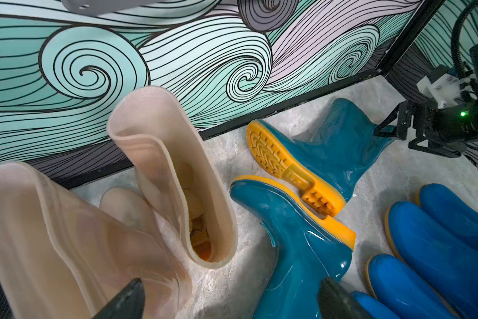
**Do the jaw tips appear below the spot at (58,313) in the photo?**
no

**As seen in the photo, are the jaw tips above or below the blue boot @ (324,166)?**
below

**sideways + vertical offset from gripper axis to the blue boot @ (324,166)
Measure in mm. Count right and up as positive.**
[176, -88]

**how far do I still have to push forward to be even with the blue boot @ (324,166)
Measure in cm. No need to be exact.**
29

